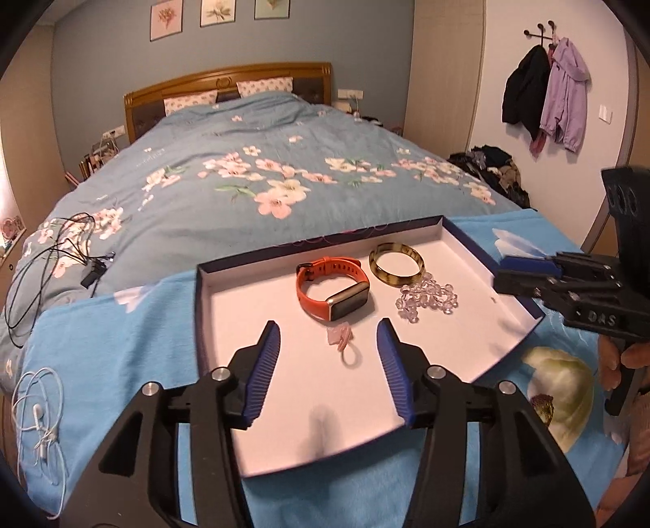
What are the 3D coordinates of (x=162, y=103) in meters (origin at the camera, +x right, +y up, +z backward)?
(-1.306, 1.247, -1.350)

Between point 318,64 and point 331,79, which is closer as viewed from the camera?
point 318,64

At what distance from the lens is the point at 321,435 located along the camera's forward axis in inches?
5.46

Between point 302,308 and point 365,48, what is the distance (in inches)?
97.76

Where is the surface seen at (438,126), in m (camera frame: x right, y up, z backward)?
(0.992, 1.217, -1.855)

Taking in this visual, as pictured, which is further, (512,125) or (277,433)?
(512,125)

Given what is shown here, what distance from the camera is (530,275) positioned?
0.136 metres

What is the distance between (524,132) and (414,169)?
1196 millimetres

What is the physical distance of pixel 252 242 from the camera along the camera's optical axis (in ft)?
1.317

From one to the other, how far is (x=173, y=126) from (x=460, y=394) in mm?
1821

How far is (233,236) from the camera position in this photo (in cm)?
39.9

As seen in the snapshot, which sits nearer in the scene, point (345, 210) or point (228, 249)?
point (228, 249)

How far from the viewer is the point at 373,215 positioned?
47.9cm

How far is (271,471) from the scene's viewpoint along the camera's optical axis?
106 mm

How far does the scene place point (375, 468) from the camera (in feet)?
0.394

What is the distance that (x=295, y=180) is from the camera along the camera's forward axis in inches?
21.87

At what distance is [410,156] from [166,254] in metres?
0.887
